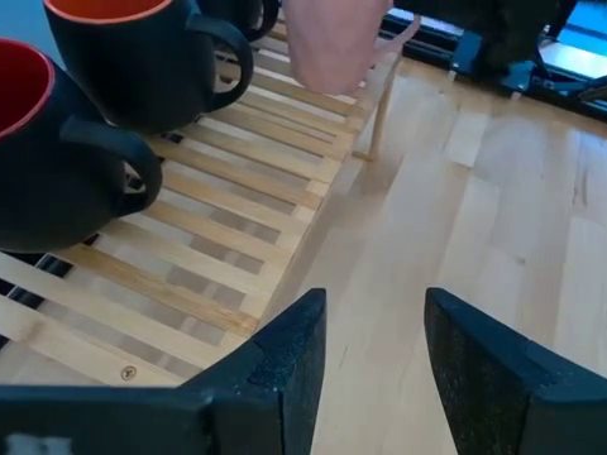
The handle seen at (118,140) should sit in the middle of the final image. Adding canvas is not allowed, only trimming: which side, left or right? Right.
If each half of the frame held a separate inventory, which half's inventory, right or left, would be missing the handle? Right.
If a hand at the photo's centre reaches for the mug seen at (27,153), does it go left or right? Left.
